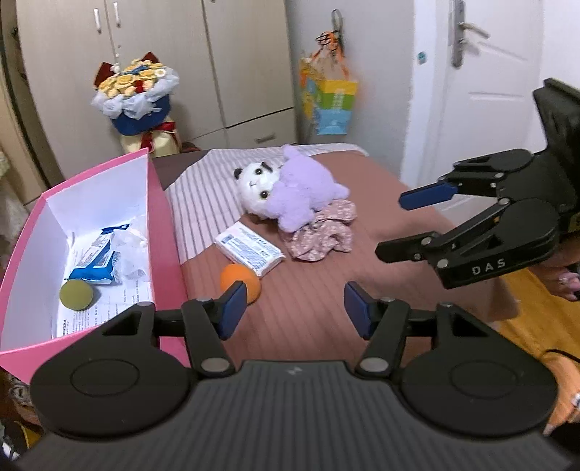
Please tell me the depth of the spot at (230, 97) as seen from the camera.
about 0.983 m
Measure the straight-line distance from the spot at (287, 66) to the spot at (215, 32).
about 0.355 m
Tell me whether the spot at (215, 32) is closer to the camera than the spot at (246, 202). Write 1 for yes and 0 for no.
0
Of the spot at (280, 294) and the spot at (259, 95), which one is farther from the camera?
the spot at (259, 95)
